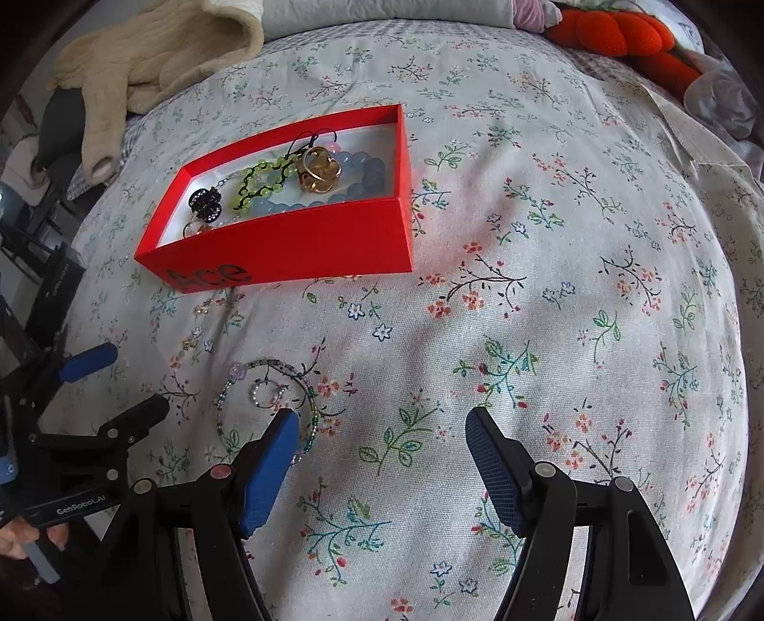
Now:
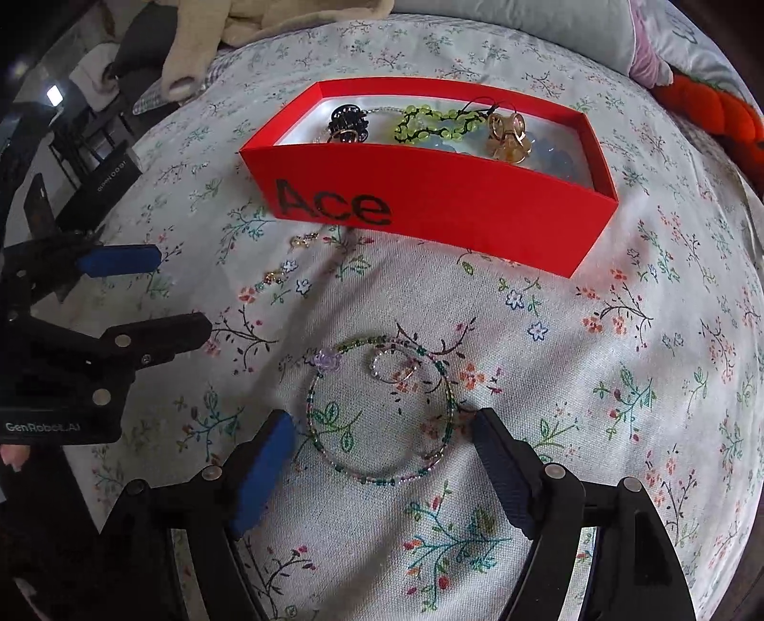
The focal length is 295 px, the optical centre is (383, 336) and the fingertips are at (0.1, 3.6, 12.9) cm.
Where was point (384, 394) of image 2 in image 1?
[265, 416]
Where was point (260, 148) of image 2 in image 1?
[146, 253]
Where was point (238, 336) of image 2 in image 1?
[175, 395]
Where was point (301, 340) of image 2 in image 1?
[211, 388]
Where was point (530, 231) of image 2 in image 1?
[344, 250]
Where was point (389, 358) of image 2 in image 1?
[264, 389]
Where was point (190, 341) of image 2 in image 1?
[155, 416]
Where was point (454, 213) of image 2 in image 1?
[284, 260]
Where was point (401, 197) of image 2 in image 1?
[246, 259]
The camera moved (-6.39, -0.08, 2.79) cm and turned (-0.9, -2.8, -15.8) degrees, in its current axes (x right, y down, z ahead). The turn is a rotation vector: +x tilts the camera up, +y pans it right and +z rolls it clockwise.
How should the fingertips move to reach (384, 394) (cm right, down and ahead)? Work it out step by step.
Same point in image 1: (265, 416)
Lens distortion: too large to triangulate
Estimated depth ≈ 11.8 cm
Right of the camera = (x - centre x) * depth / focal length = (384 - 383) * 11.8 / 295 = 0.0 cm
Down from the camera = (y - centre y) * depth / focal length = (394 - 336) * 11.8 / 295 = 2.3 cm
Offset = (right, down, depth) - fingertips = (0.0, 2.3, 11.8) - (0.1, 3.6, 12.9) = (-0.1, -1.3, -1.1) cm
Between the fingers? maybe
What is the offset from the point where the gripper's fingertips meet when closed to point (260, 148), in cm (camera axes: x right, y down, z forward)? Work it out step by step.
Same point in image 1: (146, 253)
Lens distortion: too large to triangulate
Estimated depth ≈ 11.4 cm
Right of the camera ≈ -6.0 cm
Down from the camera ≈ -9.2 cm
Offset = (right, down, depth) - fingertips = (-6.0, -9.2, 11.4) - (0.1, 3.6, 12.9) = (-6.1, -12.8, -1.5) cm
Between the fingers? no
